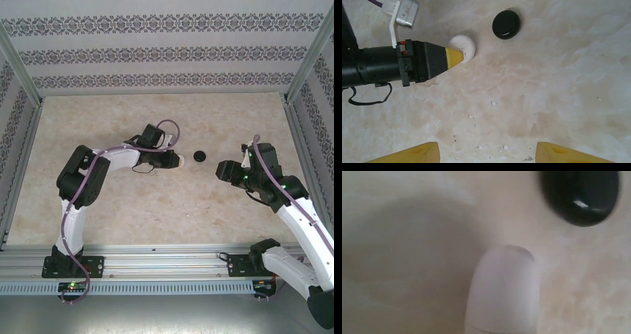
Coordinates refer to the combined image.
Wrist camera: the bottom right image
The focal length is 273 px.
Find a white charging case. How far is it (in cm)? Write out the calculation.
Location: (502, 310)
Edge pixels: (465, 320), (536, 326)
Apparent span = sqrt((536 - 465)^2 + (326 - 320)^2) = 71 px
Real span ≈ 1.9 cm
Depth = focal length * real span / apparent span = 273 * 1.9 / 71 = 7.3 cm
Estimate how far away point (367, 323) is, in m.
0.088
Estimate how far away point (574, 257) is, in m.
0.151
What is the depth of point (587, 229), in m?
0.159
